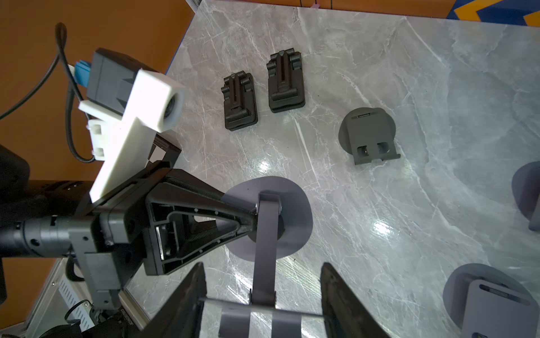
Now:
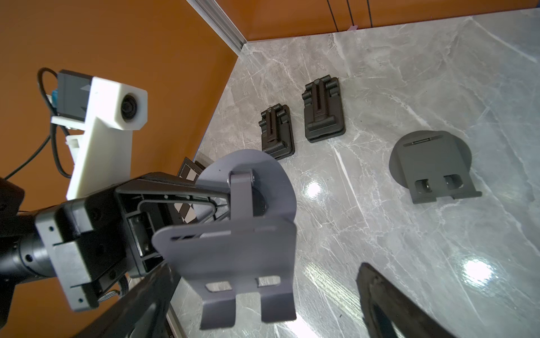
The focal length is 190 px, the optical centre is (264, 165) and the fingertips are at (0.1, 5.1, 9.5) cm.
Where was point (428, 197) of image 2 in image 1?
[365, 159]
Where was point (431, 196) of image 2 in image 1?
[368, 158]
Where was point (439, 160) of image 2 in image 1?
[375, 131]
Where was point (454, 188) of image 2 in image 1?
[383, 152]
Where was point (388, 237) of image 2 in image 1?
[334, 193]
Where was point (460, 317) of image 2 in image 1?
[378, 245]
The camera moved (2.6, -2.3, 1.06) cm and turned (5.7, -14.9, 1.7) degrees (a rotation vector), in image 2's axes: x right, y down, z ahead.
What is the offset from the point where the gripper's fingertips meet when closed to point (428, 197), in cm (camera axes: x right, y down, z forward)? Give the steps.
Same point in image 1: (365, 159)
Lens distortion: small, but non-square pixels can throw off triangulation
Depth by eye ≈ 22.7 cm
Right of the camera ≈ 19.7 cm
Down from the camera ≈ 3.6 cm
From the fingertips = (right, down, depth) - fingertips = (19.7, 3.6, 22.7) - (0.1, 5.1, 9.5) = (19.6, -1.5, 13.2) cm
Between the fingers? no
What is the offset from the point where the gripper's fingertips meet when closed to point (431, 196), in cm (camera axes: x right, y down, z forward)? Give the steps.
Same point in image 1: (368, 158)
Lens distortion: small, but non-square pixels can throw off triangulation
Depth by eye ≈ 23.0 cm
Right of the camera ≈ 20.4 cm
Down from the camera ≈ 3.5 cm
From the fingertips = (right, down, depth) - fingertips = (20.4, 3.5, 23.0) - (0.1, 5.1, 9.5) = (20.3, -1.6, 13.5) cm
Between the fingers? no
